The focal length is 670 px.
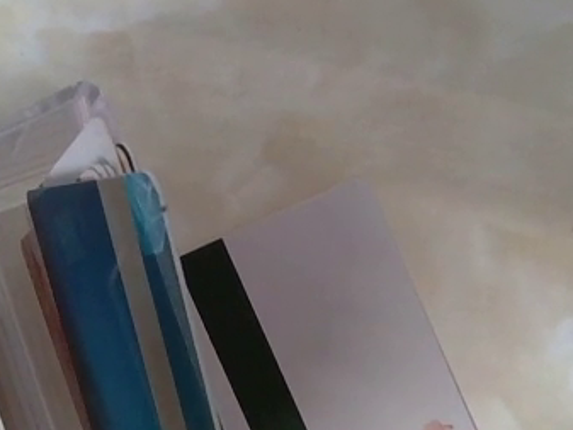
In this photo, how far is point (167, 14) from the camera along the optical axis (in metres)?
0.162

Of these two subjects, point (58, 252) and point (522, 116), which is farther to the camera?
point (522, 116)

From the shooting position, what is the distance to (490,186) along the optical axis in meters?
0.152

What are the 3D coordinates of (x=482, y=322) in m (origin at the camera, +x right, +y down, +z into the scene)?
(0.045, 0.025, 0.152)

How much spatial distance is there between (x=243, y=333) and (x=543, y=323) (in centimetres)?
6.9

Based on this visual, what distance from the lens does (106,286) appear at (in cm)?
8.8

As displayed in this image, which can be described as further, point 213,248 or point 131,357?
point 213,248

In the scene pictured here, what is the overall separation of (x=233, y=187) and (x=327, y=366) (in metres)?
0.047

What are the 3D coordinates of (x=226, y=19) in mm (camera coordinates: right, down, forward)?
(-14, -46, 160)

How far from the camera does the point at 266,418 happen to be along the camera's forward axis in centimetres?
15.7

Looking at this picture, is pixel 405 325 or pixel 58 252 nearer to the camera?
pixel 58 252

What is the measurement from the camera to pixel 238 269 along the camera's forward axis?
158 millimetres

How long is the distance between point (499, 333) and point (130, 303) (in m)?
0.095

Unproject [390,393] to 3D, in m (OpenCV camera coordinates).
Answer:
(0.024, 0.042, 0.154)

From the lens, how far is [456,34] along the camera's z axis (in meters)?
0.153

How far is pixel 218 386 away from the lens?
159 mm

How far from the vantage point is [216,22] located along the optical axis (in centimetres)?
16.0

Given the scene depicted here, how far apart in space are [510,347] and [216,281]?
2.74 inches

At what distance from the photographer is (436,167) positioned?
153 millimetres

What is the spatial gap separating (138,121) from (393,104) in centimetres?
6.0
